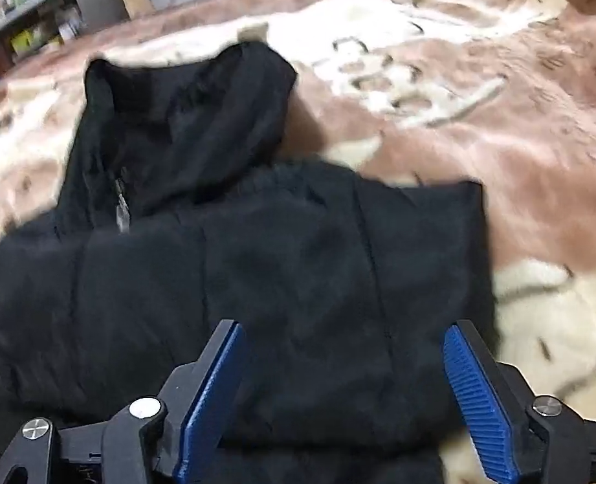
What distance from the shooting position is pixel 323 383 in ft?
0.70

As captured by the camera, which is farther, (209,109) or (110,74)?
(110,74)

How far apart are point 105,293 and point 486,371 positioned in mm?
235

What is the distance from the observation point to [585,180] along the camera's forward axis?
276 mm

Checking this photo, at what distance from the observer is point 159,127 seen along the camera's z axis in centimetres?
35.7

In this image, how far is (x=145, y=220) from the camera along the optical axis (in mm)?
345

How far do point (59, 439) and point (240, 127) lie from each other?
11.68 inches

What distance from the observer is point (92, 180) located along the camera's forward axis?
0.37 m

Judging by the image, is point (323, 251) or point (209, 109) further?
point (209, 109)

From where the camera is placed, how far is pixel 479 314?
0.657ft

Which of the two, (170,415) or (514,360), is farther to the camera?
(514,360)

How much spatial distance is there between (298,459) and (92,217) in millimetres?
303

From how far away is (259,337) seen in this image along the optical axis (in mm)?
228

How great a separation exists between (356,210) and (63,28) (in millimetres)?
1894

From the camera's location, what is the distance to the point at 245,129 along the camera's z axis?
0.33 meters

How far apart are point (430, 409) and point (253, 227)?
158 mm

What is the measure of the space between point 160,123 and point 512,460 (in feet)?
1.24

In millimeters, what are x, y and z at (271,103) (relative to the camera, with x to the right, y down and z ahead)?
(-25, -120, 330)

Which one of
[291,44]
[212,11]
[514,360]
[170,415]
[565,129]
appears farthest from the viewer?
[212,11]

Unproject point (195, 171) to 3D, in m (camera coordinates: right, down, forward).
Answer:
(-0.088, -0.059, 0.329)

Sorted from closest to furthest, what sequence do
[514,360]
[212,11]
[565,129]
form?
[514,360]
[565,129]
[212,11]

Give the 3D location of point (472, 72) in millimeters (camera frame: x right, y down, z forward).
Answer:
(222, -220, 443)

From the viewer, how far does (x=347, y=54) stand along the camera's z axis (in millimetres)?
548
